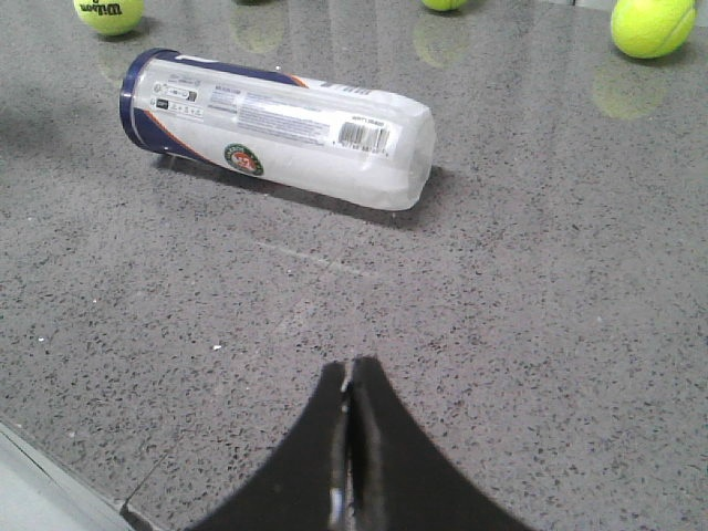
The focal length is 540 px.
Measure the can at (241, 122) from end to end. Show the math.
Physical size: about 22.0 cm
Edges: (120, 99), (432, 159)
Apparent size = sqrt((432 - 120)^2 + (159 - 99)^2) = 318 px
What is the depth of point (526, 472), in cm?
24.5
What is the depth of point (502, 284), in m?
0.32
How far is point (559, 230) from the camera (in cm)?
35.2
